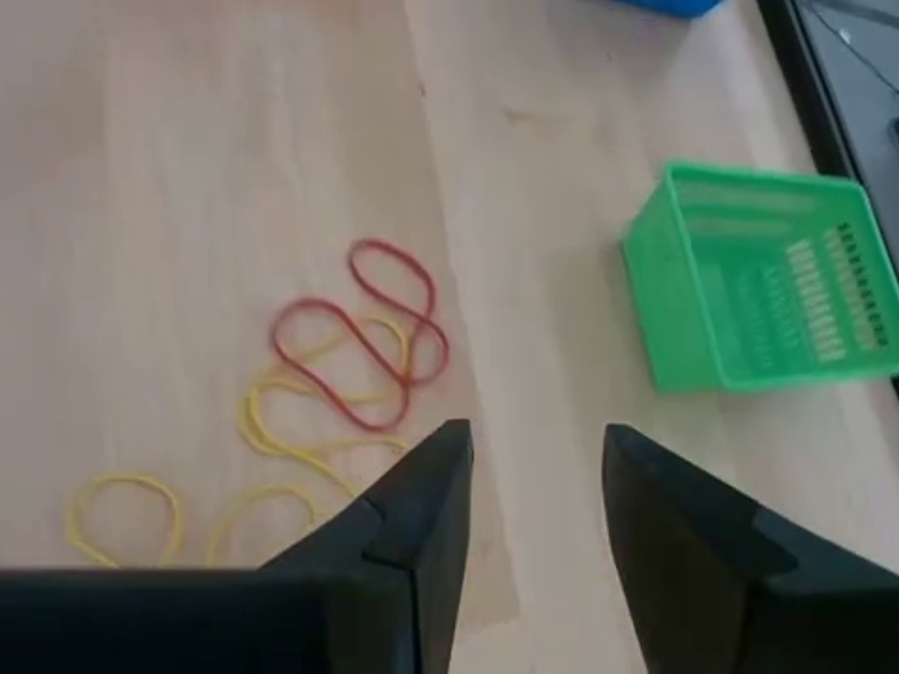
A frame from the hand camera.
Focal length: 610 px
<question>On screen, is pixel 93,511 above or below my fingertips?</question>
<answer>In the frame, pixel 93,511 is below the fingertips.</answer>
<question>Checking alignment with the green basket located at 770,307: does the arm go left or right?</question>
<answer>Hmm, right.</answer>
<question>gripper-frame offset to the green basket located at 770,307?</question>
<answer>Move the gripper 6.5 inches right, 2.2 inches down and 10.1 inches forward.</answer>
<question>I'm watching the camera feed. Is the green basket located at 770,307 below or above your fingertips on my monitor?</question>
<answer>The green basket located at 770,307 appears above the fingertips in the camera image.</answer>
